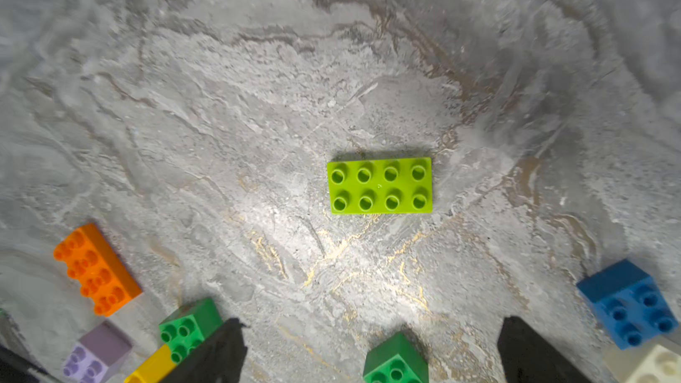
Query: Relative to my fingertips, how far to the side is the lime lego brick at (386, 186) (millimetres)? Positive means right.
Result: 5
Query: The small green brick at (394, 371) on the left side of the tool?
Result: No
Query: Where do I need to move, side to side and up and down, to be pointing at the yellow brick at (158, 365) (millimetres)? Positive means right and down.
Result: -159, 119
Query: Tell me how much farther the gripper must advance to line up with the small green brick at (394, 371). Give it in millimetres.
Result: 48
